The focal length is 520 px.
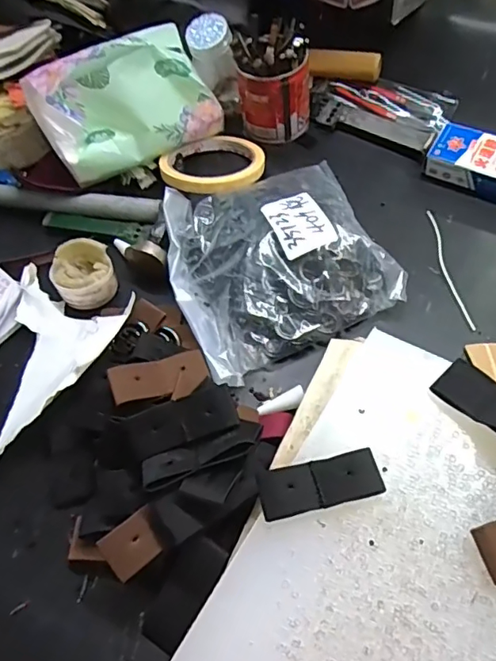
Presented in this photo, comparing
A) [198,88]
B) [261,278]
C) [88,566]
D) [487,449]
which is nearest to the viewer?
[487,449]

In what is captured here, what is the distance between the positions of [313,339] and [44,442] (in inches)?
7.57

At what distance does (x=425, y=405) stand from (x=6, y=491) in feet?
0.865

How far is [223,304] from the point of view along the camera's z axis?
368 millimetres

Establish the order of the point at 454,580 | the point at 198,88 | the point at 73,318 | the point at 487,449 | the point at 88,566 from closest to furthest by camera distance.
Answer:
1. the point at 454,580
2. the point at 487,449
3. the point at 88,566
4. the point at 73,318
5. the point at 198,88

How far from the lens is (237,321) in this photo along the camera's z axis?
36.2 centimetres

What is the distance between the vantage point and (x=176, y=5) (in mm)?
467

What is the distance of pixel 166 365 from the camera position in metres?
0.341

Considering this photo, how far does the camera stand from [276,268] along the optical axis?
37.0 cm

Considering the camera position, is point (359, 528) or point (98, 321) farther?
point (98, 321)

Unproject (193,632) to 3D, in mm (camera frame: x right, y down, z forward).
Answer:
(-26, 142, 246)

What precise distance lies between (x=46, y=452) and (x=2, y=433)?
43mm

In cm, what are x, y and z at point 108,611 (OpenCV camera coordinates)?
(-7.9, 15.9, 29.5)

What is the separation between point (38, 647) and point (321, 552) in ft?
0.547

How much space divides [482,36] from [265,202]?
0.803 ft

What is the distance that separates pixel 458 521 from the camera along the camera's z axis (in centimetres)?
26.0

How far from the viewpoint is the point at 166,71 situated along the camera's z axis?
0.444 meters

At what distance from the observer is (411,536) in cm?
25.8

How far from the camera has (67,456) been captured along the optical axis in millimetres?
337

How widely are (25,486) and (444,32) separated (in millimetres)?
494

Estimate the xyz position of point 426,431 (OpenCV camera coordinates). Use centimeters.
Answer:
(9.7, 5.5, 28.5)

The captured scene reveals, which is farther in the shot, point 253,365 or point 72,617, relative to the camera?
point 253,365

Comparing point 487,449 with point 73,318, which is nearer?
point 487,449
